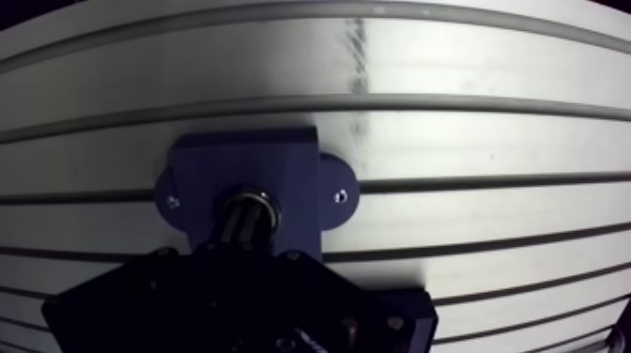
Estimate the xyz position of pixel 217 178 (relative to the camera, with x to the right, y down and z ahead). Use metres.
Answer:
(-0.048, -0.004, 0.179)

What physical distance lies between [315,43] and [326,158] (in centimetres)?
6.1

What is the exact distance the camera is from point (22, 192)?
0.671ft

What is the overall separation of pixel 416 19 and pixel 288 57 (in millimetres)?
70

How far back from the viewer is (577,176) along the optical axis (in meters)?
0.211

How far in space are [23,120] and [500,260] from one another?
353mm

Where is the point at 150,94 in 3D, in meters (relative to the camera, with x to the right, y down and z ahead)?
(-0.089, -0.051, 0.180)

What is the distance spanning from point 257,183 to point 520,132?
159mm

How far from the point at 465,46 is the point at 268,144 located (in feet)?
0.387

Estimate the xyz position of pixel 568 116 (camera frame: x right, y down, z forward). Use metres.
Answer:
(0.167, -0.045, 0.188)

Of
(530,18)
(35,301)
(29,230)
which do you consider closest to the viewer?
(530,18)

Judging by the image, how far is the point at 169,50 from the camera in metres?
0.171

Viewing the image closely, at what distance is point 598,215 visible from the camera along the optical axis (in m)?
0.221

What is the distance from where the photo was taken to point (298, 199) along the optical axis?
18.4 centimetres

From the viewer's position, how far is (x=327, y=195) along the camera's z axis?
0.648ft

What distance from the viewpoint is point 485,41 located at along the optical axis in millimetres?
170

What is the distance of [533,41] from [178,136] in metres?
0.214

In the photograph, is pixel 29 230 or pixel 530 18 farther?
pixel 29 230

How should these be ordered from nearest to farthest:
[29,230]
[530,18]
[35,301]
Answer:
[530,18] → [29,230] → [35,301]

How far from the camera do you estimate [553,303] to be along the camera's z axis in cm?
26.2

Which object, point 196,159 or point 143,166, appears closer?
point 196,159

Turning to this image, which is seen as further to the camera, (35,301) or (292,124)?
(35,301)

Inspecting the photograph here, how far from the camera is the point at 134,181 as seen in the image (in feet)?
0.667
